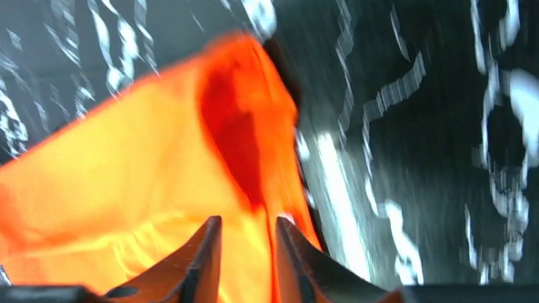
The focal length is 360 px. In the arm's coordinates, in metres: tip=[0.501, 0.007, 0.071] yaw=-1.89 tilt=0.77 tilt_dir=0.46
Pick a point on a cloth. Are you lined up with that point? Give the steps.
Cloth: pixel (230, 137)
Spot straight below the gripper: (310, 180)
Offset right in the picture ≈ -0.042 m
Offset up in the picture ≈ 0.022 m
Picture right, in the arm's axes = (cos(yaw), sin(yaw)) = (cos(-1.89), sin(-1.89)) = (-0.314, -0.949)
Picture up, in the arm's axes = (-sin(yaw), cos(yaw)) = (0.949, -0.314)
Move = offset right × picture right + offset up × picture up = -0.042 × (-0.314, -0.949) + 0.022 × (0.949, -0.314) = (0.034, 0.033) m
Target = tip + move = (0.501, 0.007) + (0.034, 0.033) = (0.535, 0.040) m
Length of the move = √(0.034² + 0.033²) = 0.047 m
Lined up (within 0.02 m)? 0.047 ≥ 0.02, so no
